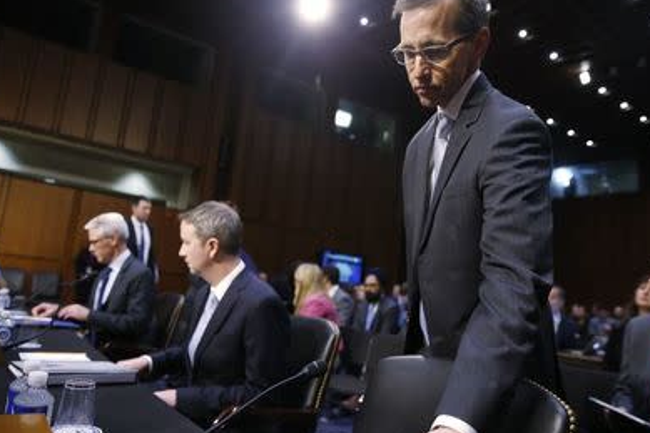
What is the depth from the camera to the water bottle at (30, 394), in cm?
113.2
